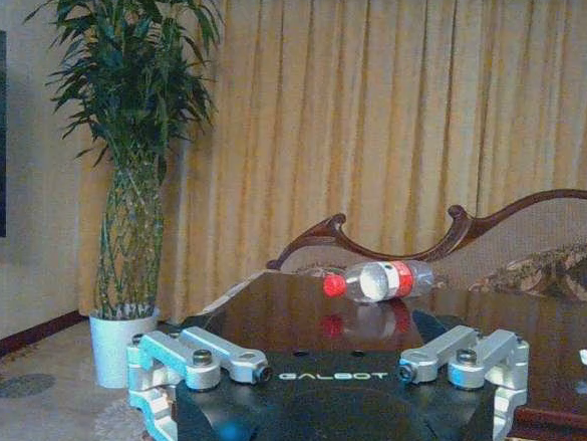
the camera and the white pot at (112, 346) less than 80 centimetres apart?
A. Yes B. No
B
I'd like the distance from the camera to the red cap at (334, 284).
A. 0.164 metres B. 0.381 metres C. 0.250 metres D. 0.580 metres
D
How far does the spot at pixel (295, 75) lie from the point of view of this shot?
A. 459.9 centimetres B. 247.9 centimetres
B
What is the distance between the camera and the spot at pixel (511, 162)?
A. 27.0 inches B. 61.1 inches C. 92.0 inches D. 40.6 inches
C
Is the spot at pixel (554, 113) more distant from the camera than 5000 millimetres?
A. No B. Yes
A
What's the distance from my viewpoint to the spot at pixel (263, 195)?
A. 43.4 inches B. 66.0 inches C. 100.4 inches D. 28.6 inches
C
